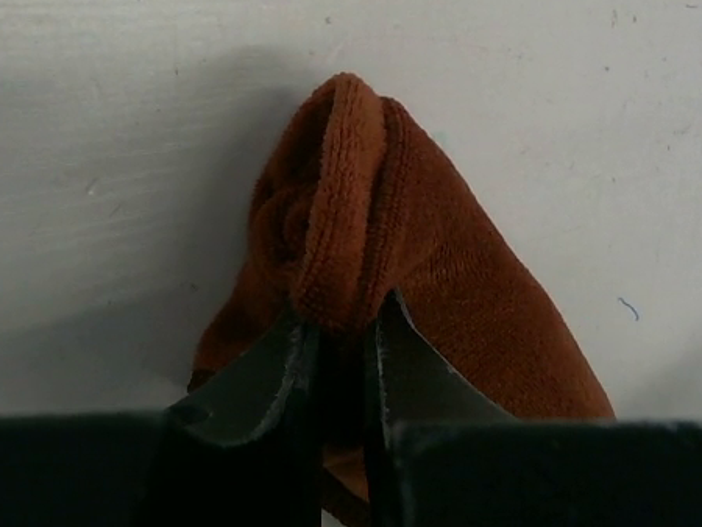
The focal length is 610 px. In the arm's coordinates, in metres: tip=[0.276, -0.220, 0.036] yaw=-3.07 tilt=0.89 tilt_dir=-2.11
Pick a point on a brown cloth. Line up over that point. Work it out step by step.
Brown cloth: at (362, 211)
Going straight down, the gripper lands at: (298, 258)
Gap right in the picture ≈ -0.012 m, ignoring height (the point only appears right of the landing spot because of the viewpoint)
Gap up in the picture ≈ 0.023 m
Picture right, in the arm's axes = (cos(yaw), sin(yaw)) = (cos(-3.07), sin(-3.07)) = (-0.997, -0.072)
Picture up, in the arm's axes = (-sin(yaw), cos(yaw)) = (0.072, -0.997)
Move = gap right × picture right + gap up × picture up = -0.012 × (-0.997, -0.072) + 0.023 × (0.072, -0.997) = (0.014, -0.022) m
Target = tip + move = (0.276, -0.220) + (0.014, -0.022) = (0.290, -0.242) m
Distance to move = √(0.014² + (-0.022)²) = 0.026 m
Already lined up (within 0.02 m)? 0.026 ≥ 0.02, so no
